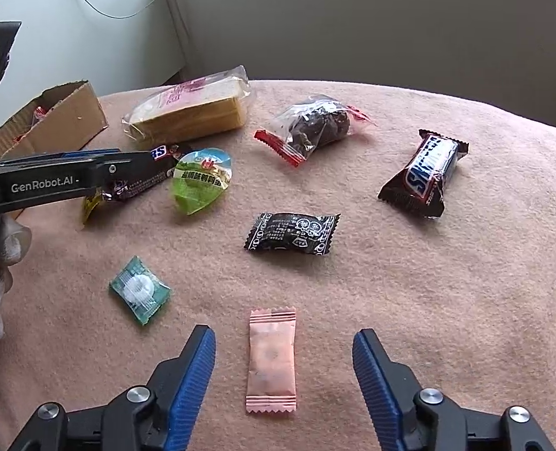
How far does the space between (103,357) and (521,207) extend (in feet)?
0.92

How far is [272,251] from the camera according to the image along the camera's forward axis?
0.582ft

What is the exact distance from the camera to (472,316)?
5.19 inches

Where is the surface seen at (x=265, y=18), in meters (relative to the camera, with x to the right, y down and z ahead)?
(-0.029, -0.499, 0.641)

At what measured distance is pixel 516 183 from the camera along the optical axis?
0.19m

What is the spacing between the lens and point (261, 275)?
168mm

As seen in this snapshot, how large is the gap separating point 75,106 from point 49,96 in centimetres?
14.5

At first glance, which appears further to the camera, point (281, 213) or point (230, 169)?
point (230, 169)

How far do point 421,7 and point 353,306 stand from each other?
679 mm

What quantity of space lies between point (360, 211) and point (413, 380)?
124 mm

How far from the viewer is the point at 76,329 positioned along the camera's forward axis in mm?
156

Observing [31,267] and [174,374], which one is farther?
[31,267]

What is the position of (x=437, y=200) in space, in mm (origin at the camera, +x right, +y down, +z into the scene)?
(94, -16, 170)

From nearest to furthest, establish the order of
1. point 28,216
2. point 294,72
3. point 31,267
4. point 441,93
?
point 31,267, point 28,216, point 441,93, point 294,72

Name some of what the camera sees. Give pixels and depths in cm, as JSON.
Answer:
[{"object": "pink sachet", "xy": [271, 360], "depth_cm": 13.0}, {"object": "black candy", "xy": [291, 232], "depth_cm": 17.2}, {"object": "green mint packet", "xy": [139, 291], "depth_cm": 16.3}]

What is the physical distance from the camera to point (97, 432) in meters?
0.06

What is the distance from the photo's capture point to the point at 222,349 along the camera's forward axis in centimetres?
14.1

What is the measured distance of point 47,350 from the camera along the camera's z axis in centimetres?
14.7
